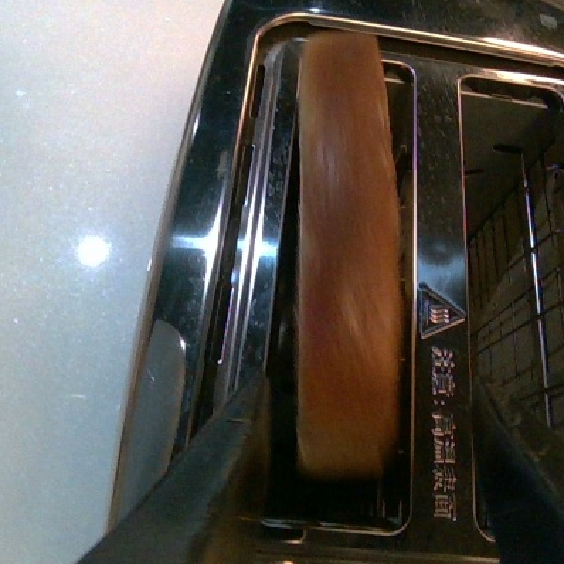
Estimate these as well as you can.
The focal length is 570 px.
<question>What's the approach distance from the fingertips to the toaster at (440, 19)? Round it.</question>
<answer>14 centimeters</answer>
<question>Tell me how far the end effector's fingertips are from the bread at (349, 243). Round it.</question>
<answer>3 centimeters</answer>
<question>I need to line up with the toaster at (440, 19). How far sideways? Round it.</question>
<answer>Right 3 centimeters</answer>
